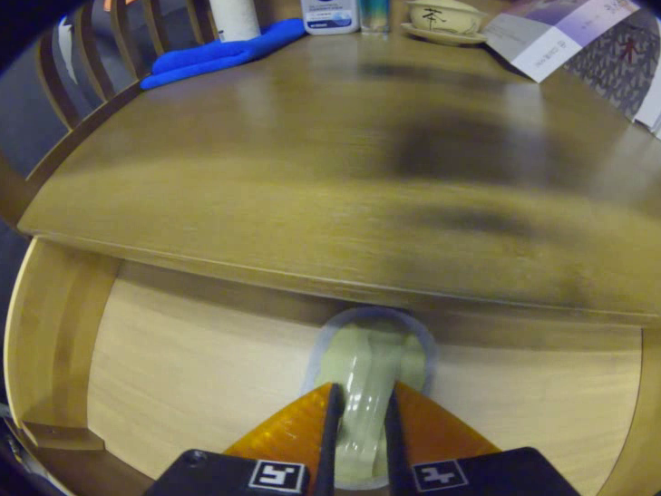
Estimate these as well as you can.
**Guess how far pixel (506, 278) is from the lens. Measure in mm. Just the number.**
70

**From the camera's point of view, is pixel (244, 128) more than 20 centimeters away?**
no

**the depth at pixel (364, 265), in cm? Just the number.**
8

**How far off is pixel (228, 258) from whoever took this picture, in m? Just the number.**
0.09

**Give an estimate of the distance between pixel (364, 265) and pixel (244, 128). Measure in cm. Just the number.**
10

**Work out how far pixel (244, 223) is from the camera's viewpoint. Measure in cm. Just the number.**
9

